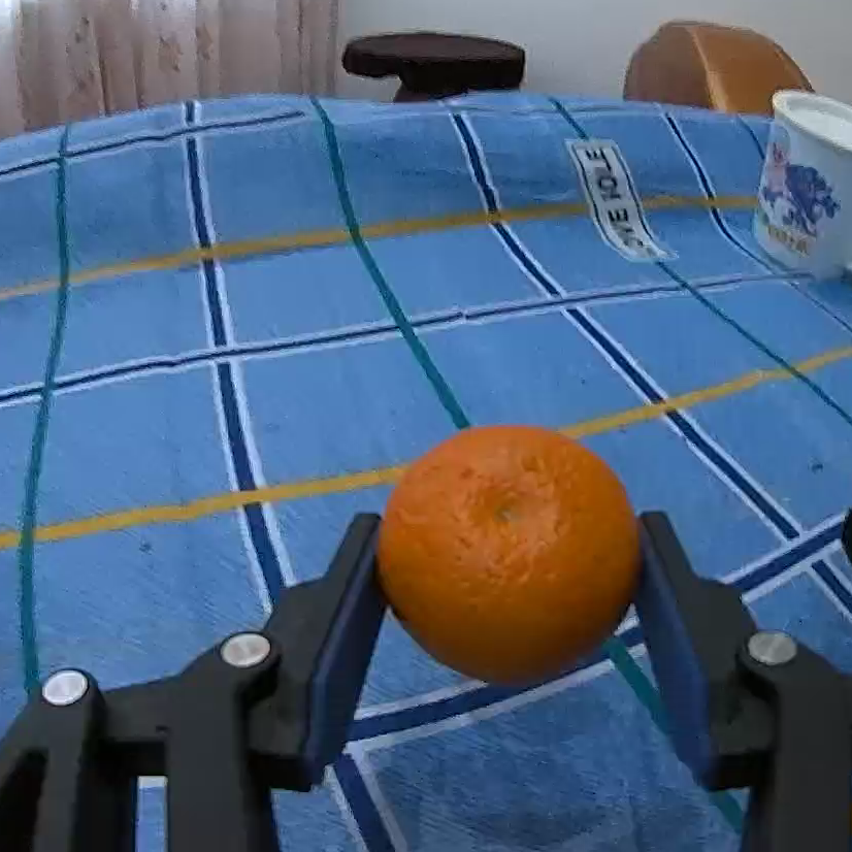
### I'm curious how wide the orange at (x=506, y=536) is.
Approximately 4.4 centimeters.

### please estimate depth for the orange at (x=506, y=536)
9.4 centimeters, roughly.

